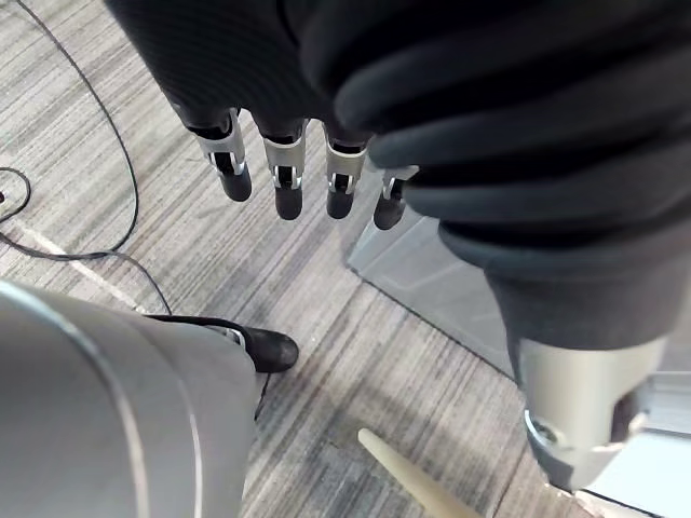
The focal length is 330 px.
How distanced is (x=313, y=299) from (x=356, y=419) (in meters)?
0.205

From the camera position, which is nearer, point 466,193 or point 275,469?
point 466,193

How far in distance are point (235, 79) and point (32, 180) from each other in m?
0.678

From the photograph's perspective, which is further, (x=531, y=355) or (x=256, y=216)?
(x=256, y=216)

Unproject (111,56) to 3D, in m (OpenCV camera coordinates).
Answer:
(-0.450, -0.393, 0.599)

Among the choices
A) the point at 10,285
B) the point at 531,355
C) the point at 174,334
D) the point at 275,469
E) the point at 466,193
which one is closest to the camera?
the point at 466,193

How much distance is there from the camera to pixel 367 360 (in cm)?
55.0

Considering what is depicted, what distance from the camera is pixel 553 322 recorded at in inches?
2.40

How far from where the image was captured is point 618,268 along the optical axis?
0.149 ft

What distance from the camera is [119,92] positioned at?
58.3 centimetres

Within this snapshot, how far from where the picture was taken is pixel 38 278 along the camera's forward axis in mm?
483

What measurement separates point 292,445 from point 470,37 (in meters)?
0.555

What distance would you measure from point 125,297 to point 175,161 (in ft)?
0.800

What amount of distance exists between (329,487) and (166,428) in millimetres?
443

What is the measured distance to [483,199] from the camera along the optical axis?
0.051m

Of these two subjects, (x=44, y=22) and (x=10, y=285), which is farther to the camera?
(x=44, y=22)

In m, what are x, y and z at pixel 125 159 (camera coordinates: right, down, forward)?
(-0.389, -0.187, 0.554)

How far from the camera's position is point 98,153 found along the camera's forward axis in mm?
547

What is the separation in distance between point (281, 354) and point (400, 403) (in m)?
0.214

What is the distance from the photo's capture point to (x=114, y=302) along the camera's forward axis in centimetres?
49.5

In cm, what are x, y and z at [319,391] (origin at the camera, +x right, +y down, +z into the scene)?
(-5.8, 19.5, 52.2)

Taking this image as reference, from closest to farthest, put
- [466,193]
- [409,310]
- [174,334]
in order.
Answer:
[466,193]
[174,334]
[409,310]

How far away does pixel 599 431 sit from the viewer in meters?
0.100
